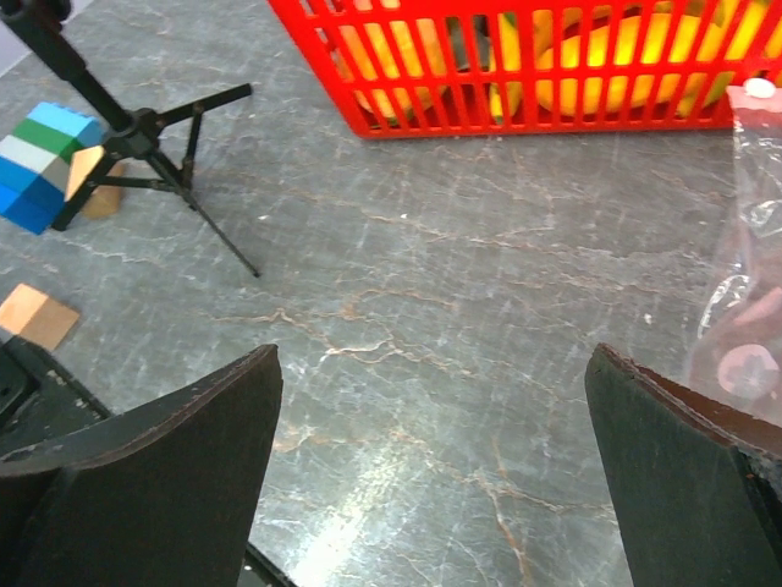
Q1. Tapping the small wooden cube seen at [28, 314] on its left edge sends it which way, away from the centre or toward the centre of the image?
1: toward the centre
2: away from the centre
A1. 1

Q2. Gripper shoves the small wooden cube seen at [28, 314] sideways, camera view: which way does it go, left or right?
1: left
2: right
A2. 1

